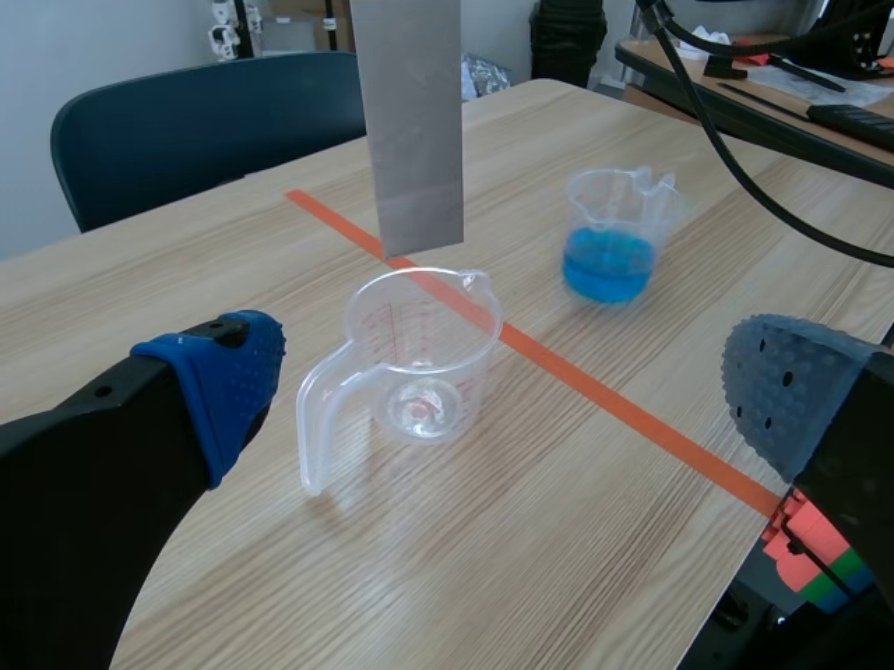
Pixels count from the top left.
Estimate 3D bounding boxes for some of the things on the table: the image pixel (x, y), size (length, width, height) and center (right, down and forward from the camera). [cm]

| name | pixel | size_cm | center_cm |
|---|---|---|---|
| clear plastic measuring cup | [419, 344] | [13.3, 8.4, 9.1] | [-3.2, 2.7, 34.6] |

